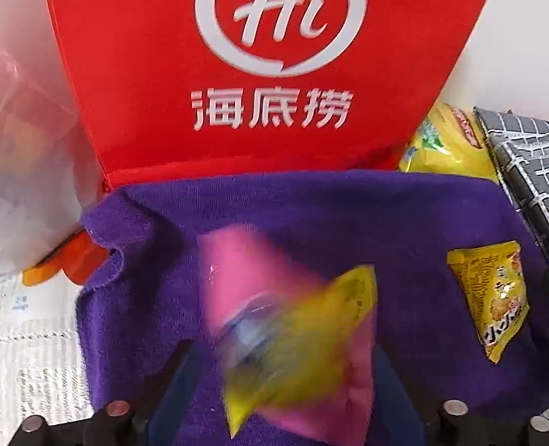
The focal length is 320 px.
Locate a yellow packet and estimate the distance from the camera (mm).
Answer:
(307, 344), 124 mm

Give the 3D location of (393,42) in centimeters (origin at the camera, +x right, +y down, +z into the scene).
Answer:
(6.5, -10.4, 14.8)

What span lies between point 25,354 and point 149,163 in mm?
160

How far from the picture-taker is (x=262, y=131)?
0.630 ft

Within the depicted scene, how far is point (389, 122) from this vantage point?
0.197m

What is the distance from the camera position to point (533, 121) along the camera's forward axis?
0.296m

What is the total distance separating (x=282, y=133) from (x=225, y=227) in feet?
0.251

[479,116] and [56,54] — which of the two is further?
[479,116]

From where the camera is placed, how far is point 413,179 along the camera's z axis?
23.7 centimetres

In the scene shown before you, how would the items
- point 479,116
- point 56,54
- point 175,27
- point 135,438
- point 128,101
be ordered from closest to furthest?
point 135,438, point 175,27, point 128,101, point 56,54, point 479,116

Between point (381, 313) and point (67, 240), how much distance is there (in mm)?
242

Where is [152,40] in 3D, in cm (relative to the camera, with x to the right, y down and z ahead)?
(-6.0, -9.2, 12.9)

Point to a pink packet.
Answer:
(343, 401)

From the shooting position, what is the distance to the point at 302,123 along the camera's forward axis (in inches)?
7.50

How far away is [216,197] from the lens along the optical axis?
0.702 ft

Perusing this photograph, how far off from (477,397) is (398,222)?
0.149 m

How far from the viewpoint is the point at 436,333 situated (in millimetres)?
189

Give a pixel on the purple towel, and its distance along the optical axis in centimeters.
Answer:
[420,226], 23.9 centimeters

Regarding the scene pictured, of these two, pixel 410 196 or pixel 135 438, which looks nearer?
pixel 135 438

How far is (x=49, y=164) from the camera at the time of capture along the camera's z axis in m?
0.170
